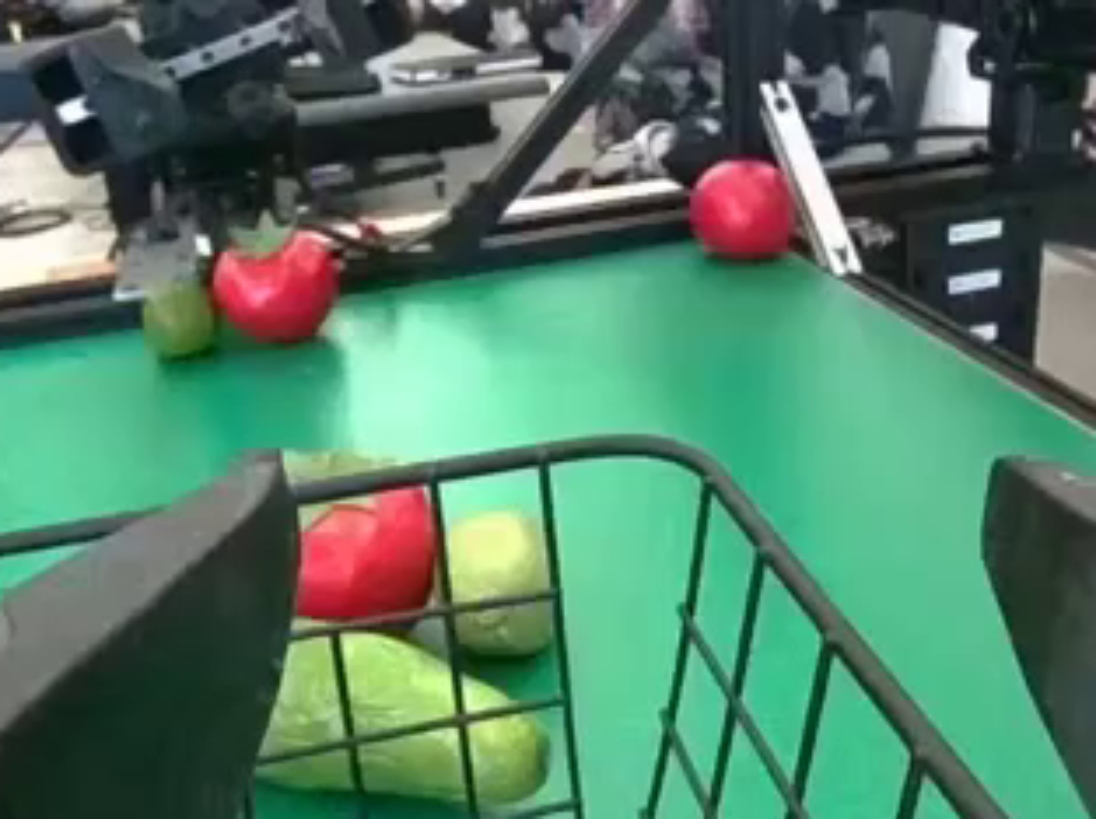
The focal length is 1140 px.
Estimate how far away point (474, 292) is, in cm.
77.0
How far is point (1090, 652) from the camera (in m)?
0.089
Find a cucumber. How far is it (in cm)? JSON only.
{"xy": [400, 680], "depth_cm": 32.2}
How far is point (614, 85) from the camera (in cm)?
86.2
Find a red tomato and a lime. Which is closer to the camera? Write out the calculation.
Red tomato: pixel (740, 194), depth ≈ 75.3 cm
Lime: pixel (173, 316), depth ≈ 67.9 cm
Comparison: 67.9 < 75.3
Closer: lime
